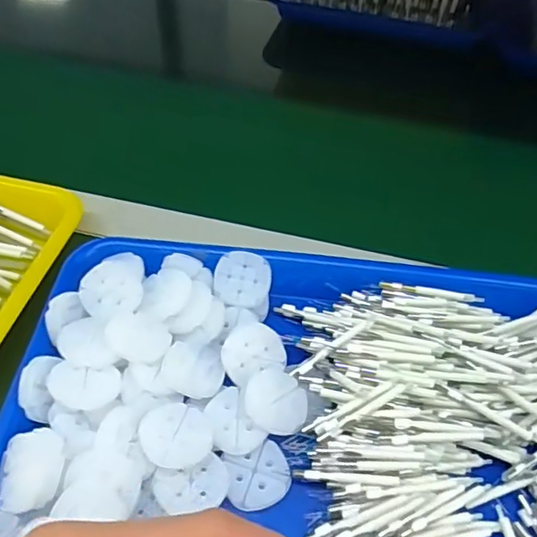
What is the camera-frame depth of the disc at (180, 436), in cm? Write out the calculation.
Edges: (138, 436), (213, 436)
Real span parallel to the image plane ≈ 3.8 cm
Span in the image = 213 - 138 = 75 px
Focal length ≈ 550 px
Distance from the camera = focal length * real span / span in the image = 550 * 3.8 / 75 = 27.9 cm
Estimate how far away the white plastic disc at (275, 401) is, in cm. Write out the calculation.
Edges: (277, 367), (277, 435)
Real span parallel to the image plane ≈ 3.7 cm
Span in the image = 435 - 367 = 68 px
Distance from the camera = focal length * real span / span in the image = 550 * 3.7 / 68 = 29.9 cm
